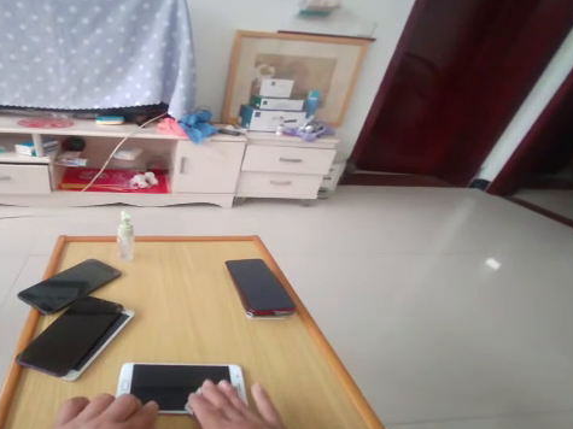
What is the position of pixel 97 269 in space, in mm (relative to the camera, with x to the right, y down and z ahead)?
(-340, 136, 642)

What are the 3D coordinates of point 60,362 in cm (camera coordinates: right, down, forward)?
(-28.3, 25.1, 44.0)

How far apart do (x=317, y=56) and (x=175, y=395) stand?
2053mm

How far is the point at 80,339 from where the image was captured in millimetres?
475

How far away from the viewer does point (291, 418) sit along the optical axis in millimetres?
481

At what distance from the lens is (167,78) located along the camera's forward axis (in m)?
1.58

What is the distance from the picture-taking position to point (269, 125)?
73.29 inches

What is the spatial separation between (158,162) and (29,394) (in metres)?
1.79

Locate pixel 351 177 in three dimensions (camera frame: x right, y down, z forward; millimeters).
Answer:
(364, -302, 2525)

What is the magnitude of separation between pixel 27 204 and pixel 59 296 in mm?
1412

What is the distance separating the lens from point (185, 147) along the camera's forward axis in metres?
1.71

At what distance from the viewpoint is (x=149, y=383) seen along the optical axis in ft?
1.71

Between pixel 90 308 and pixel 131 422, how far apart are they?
0.24m

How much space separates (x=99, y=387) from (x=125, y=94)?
1.61 metres

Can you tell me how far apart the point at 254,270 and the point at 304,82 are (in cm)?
177.9

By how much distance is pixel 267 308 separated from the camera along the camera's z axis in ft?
1.99

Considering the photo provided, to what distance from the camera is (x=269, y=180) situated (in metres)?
2.01

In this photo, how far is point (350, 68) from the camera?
2.17 metres
